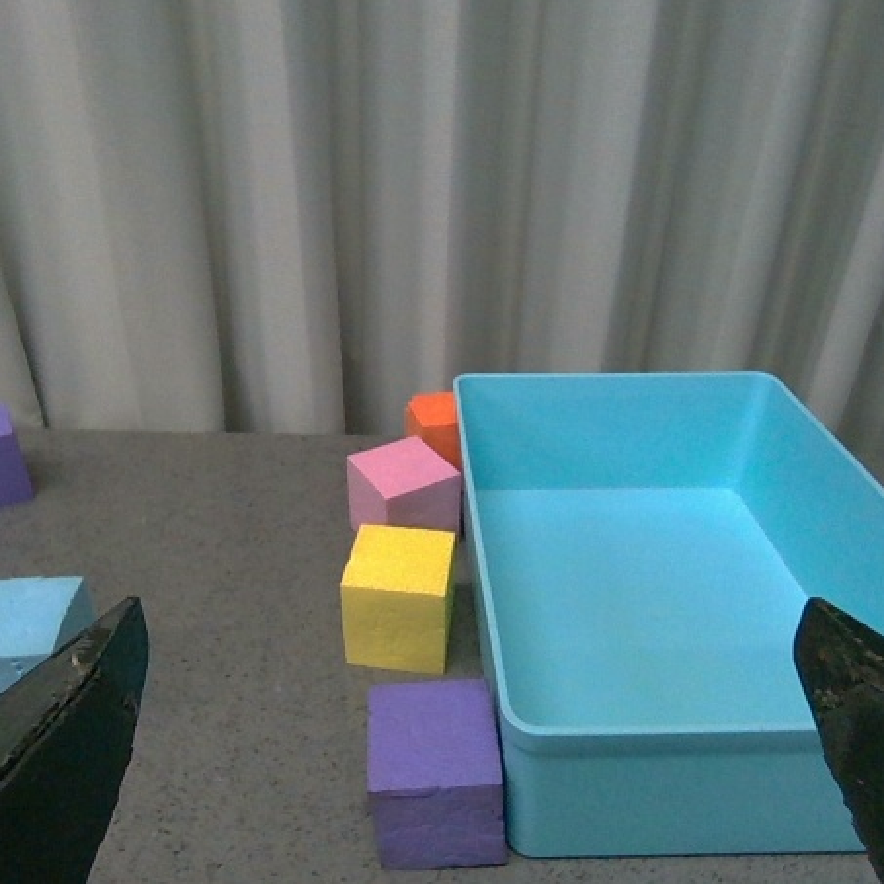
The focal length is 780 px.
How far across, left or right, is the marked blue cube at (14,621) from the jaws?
Approximately 0.212 meters to the left.
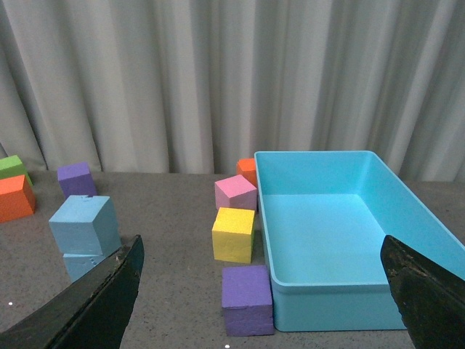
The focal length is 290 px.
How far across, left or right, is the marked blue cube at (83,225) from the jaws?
Approximately 0.203 meters to the left.
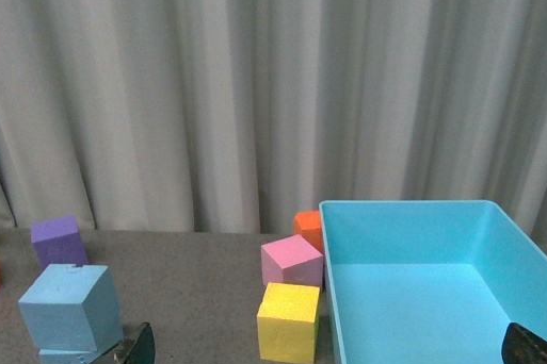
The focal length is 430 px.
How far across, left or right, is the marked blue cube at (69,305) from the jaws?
Approximately 0.199 meters to the left.
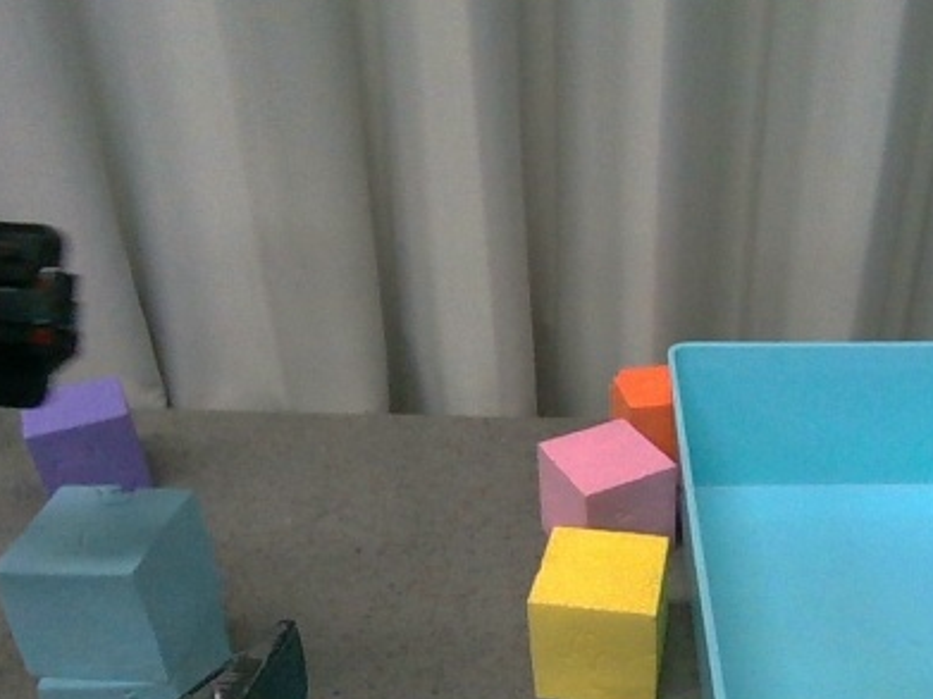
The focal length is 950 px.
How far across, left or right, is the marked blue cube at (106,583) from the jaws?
Approximately 0.202 meters to the left.
